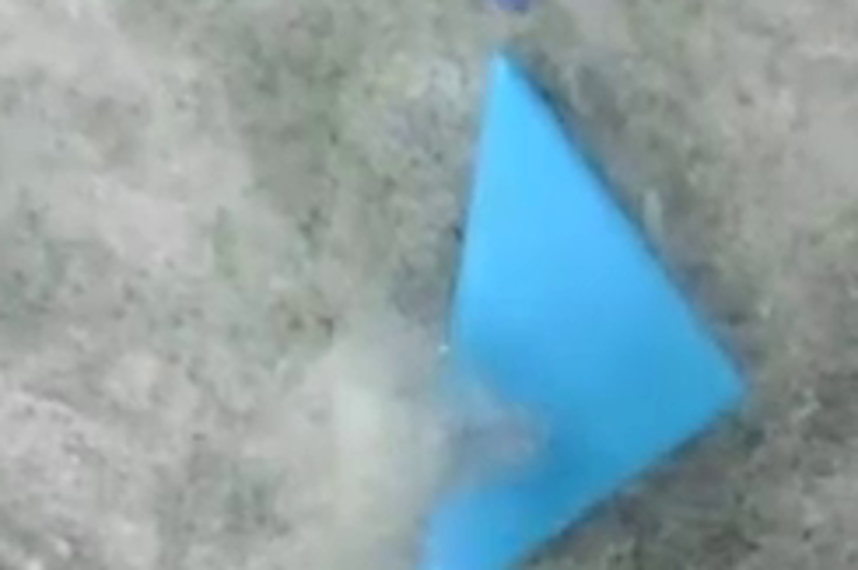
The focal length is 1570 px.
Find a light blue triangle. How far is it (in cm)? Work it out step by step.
Pixel: (569, 323)
Endpoints: (449, 334), (734, 369)
Apparent size = sqrt((734 - 449)^2 + (369 - 334)^2) = 287 px
Real size: about 2.4 cm
Depth = focal length * real size / apparent size = 1570 * 2.4 / 287 = 13.1 cm
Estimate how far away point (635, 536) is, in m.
0.138
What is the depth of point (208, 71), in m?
0.129
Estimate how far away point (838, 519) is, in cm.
13.8
